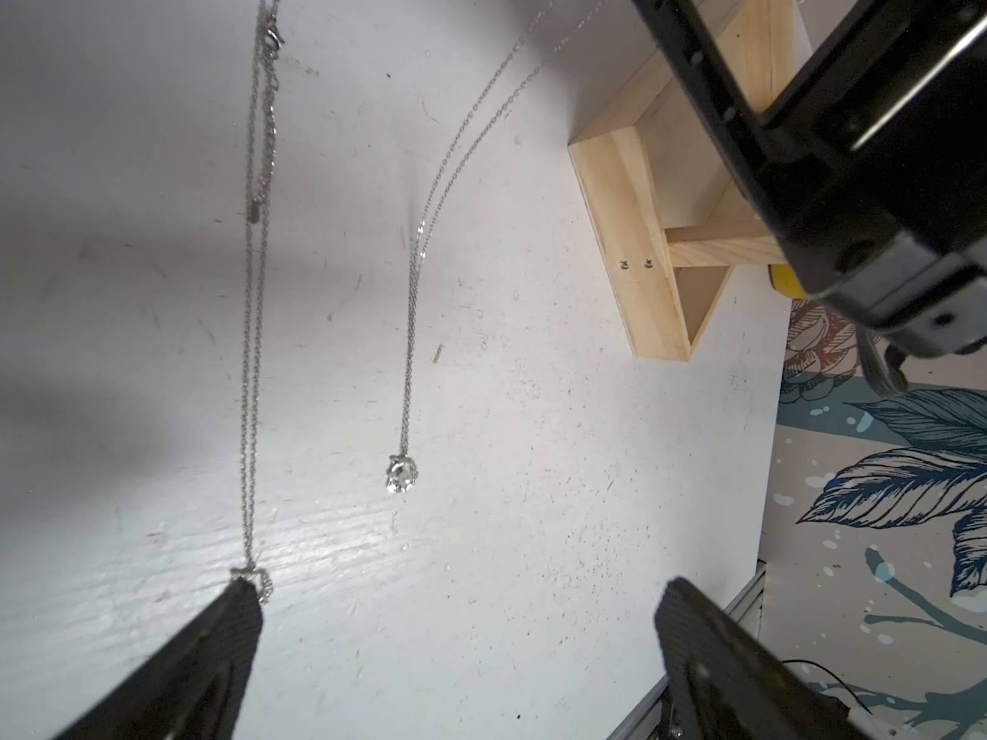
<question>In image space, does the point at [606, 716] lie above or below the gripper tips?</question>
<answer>below</answer>
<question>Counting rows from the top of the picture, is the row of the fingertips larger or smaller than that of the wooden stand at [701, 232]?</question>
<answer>larger</answer>
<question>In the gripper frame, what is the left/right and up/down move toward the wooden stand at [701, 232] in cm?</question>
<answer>right by 13.4 centimeters; up by 4.4 centimeters</answer>
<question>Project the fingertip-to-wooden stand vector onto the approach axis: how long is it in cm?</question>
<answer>17.2 centimeters</answer>
